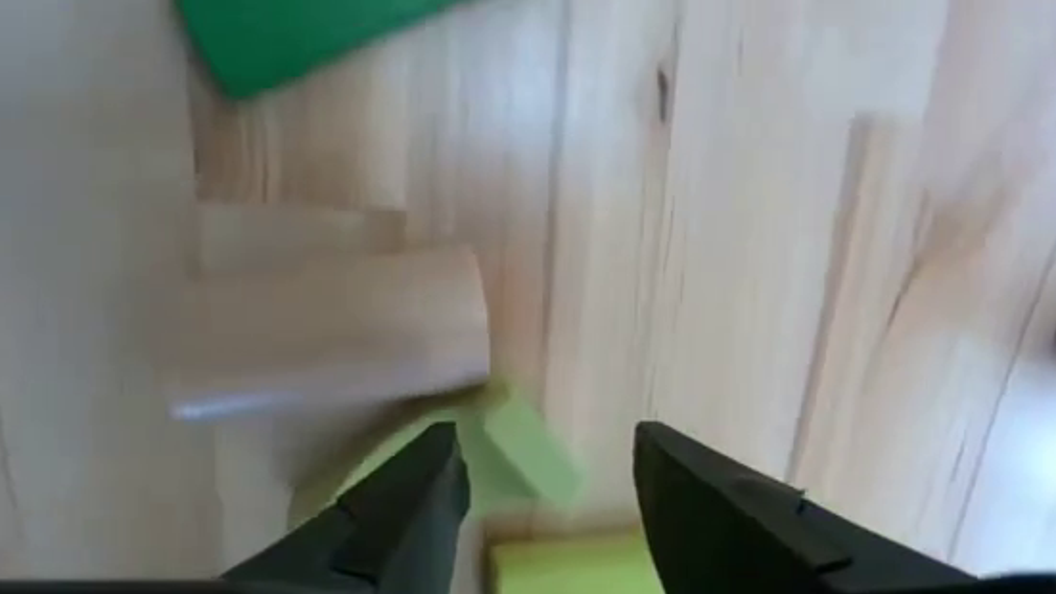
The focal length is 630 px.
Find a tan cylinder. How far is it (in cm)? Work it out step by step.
Location: (353, 330)
Opposite edges: (165, 349), (487, 316)
Apparent size = √((487 - 165)² + (349 - 316)²) = 324 px
Real size ≈ 6.1 cm
Distance = focal length × real size / apparent size = 630 × 6.1 / 324 = 11.9 cm
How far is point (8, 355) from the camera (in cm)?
13.0
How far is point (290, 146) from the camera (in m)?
0.130
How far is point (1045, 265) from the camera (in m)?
0.181
